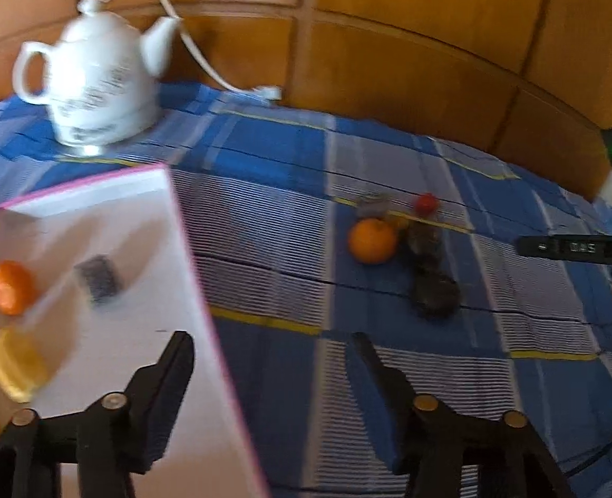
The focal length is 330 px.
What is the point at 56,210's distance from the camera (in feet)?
0.803

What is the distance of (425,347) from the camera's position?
0.234 meters

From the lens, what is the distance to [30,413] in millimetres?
53

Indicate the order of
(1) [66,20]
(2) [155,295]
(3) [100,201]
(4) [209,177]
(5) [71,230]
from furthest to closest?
(1) [66,20] > (4) [209,177] > (3) [100,201] > (5) [71,230] > (2) [155,295]

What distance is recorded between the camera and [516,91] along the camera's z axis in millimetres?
436

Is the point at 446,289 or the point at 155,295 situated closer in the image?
the point at 155,295

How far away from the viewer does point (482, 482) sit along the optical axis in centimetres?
5.9

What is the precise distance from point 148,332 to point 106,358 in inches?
1.40

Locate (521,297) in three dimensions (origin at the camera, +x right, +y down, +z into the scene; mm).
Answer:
(234, 51, 292)

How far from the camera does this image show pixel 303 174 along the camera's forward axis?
353 millimetres

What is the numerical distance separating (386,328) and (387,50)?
0.414m

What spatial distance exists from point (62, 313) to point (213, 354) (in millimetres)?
128

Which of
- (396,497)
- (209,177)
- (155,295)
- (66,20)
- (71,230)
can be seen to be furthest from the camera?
(66,20)

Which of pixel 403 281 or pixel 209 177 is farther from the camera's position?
pixel 209 177

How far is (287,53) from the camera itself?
436 mm

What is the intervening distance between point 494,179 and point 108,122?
1.825 feet

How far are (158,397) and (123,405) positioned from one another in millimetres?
10

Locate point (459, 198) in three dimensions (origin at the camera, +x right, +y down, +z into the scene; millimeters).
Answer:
(203, -65, 390)

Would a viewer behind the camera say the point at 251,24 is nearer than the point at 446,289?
No

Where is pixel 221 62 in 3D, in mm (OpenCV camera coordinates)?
(-127, -300, 445)

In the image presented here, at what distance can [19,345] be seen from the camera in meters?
0.141

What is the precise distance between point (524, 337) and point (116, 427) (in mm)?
328

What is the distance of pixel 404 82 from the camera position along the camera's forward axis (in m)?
0.459
